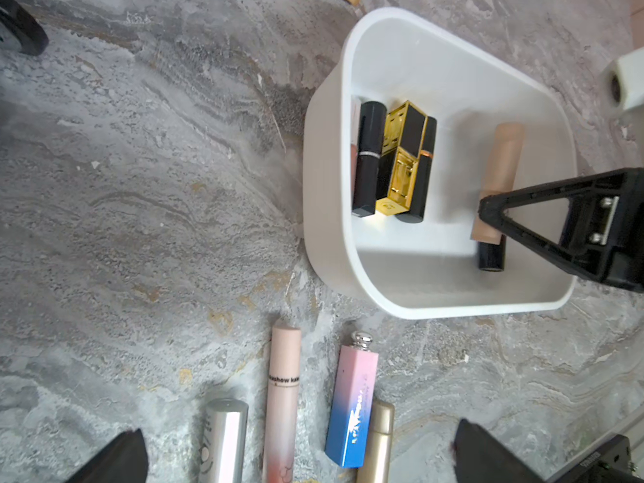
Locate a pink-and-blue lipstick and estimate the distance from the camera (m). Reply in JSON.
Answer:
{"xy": [351, 406], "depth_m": 0.209}

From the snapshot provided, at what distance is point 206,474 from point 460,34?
395 millimetres

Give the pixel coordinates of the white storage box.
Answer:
(326, 169)

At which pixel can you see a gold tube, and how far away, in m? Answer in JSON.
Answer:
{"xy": [376, 457], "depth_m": 0.219}

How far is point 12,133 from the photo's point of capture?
0.142 m

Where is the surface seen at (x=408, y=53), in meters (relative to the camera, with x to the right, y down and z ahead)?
(0.054, -0.112, 0.217)

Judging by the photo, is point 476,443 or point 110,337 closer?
point 476,443

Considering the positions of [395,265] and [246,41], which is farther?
[395,265]

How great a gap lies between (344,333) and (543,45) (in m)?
0.419

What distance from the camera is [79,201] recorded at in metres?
0.154

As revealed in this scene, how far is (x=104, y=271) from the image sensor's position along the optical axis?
0.157m

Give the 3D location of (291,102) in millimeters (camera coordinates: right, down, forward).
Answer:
(-21, -88, 224)

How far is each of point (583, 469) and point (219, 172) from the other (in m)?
0.490

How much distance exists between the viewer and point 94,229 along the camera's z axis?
0.156 metres

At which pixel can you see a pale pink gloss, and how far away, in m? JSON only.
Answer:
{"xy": [282, 410], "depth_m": 0.186}

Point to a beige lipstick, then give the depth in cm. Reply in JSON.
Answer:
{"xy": [501, 169], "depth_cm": 26.5}

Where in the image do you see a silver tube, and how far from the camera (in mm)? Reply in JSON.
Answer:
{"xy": [220, 462], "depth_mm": 160}

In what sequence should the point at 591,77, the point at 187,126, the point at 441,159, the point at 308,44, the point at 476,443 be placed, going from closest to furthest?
the point at 476,443
the point at 187,126
the point at 308,44
the point at 441,159
the point at 591,77

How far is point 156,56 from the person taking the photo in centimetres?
18.0

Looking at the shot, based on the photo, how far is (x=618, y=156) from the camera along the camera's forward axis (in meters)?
0.518

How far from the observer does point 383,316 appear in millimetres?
252

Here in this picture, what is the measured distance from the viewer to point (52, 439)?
139 mm

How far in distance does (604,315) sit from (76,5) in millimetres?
611
